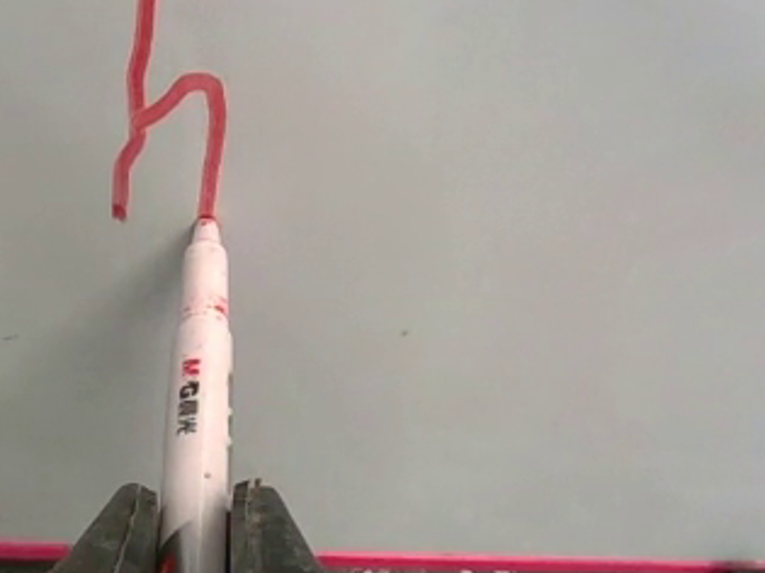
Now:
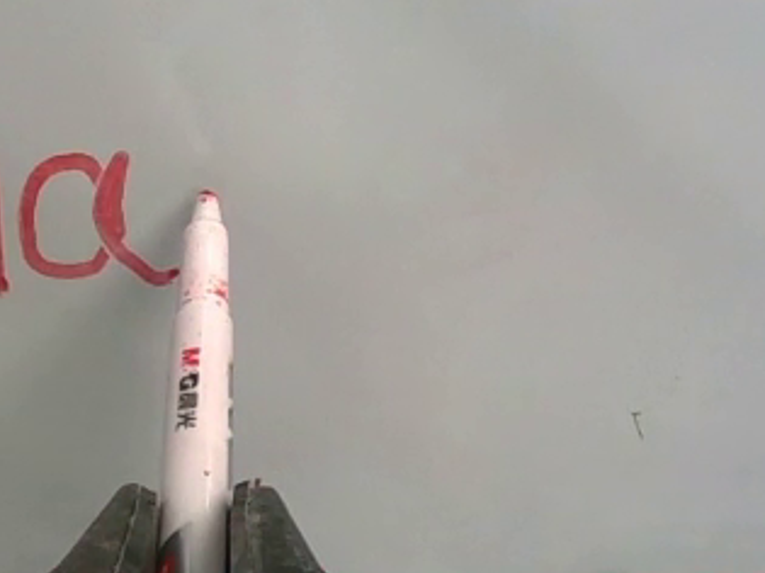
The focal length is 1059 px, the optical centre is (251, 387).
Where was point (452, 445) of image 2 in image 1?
[623, 413]
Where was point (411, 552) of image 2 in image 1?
[556, 517]
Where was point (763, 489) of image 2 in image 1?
out of view
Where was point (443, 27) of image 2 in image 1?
out of view
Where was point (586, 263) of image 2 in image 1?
out of view
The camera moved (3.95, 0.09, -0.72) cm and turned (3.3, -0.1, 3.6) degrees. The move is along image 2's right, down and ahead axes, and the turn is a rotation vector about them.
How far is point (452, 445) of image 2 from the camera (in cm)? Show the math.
Same point in image 1: (623, 413)
Lens distortion: small
Corrected for the turn = (623, 413) rotated by (-3.3, 0.1, -3.6) degrees = (629, 451)
Disparity in x = 629 − 452 = 177 px
Pixels from centre = 629 − 251 = 378 px
Depth = (focal length × move right − pixels from centre × move ahead) / disparity = (1059 × 3.95 − 378 × (-0.72)) / 177 = (4183.05 − (-272.16)) / 177 = 4455.21 / 177 = 25.2 cm
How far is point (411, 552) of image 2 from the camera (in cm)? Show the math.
Same point in image 1: (556, 517)
Lens distortion: small
Corrected for the turn = (556, 517) rotated by (-3.3, 0.1, -3.6) degrees = (570, 560)
Disparity in x = 570 − 411 = 159 px
Pixels from centre = 570 − 251 = 319 px
Depth = (focal length × move right − pixels from centre × move ahead) / disparity = (1059 × 3.95 − 319 × (-0.72)) / 159 = (4183.05 − (-229.68)) / 159 = 4412.73 / 159 = 27.8 cm
